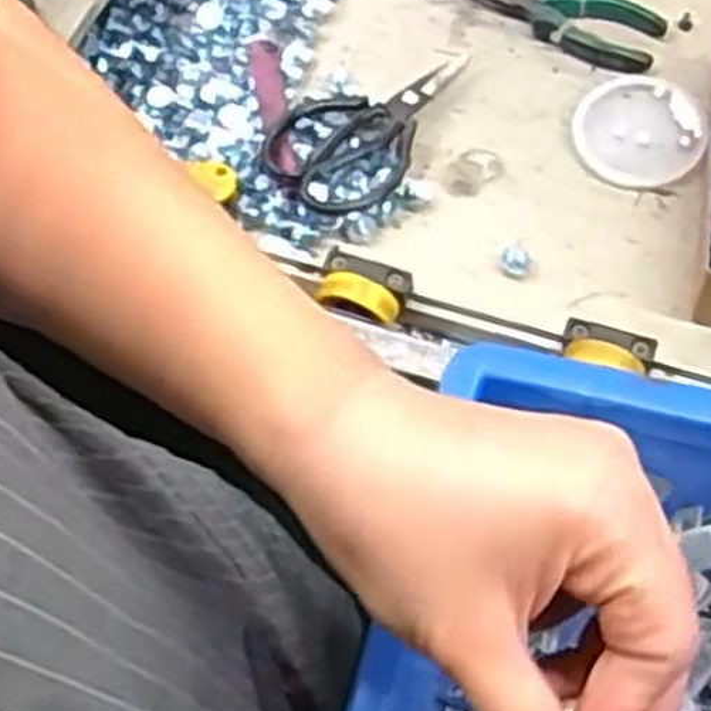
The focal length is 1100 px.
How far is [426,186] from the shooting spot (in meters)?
0.726

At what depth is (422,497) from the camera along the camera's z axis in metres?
0.259

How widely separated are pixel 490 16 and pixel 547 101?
9.1cm

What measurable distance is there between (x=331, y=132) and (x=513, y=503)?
529 millimetres

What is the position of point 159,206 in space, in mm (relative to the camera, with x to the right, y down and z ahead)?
(-54, -41, 311)

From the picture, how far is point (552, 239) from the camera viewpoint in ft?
2.297

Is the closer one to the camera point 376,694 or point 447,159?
point 376,694

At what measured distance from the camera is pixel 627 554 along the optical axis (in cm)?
24.4

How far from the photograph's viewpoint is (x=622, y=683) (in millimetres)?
251

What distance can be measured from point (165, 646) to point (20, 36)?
7.14 inches

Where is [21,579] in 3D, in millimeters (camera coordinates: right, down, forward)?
(-70, 48, 240)

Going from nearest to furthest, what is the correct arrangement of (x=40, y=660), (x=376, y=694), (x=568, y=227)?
(x=40, y=660) → (x=376, y=694) → (x=568, y=227)

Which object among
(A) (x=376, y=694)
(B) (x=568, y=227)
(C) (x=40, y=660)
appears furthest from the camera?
(B) (x=568, y=227)

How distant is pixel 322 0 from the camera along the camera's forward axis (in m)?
0.811

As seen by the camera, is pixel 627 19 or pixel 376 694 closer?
pixel 376 694

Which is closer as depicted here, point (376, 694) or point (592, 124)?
point (376, 694)

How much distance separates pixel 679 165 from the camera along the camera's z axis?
2.328ft

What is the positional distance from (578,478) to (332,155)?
516mm

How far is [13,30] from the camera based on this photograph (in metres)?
0.330

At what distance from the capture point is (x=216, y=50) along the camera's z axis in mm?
790

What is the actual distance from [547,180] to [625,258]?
3.04 inches

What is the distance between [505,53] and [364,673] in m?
0.537

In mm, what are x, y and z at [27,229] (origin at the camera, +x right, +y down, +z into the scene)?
(-90, -35, 315)
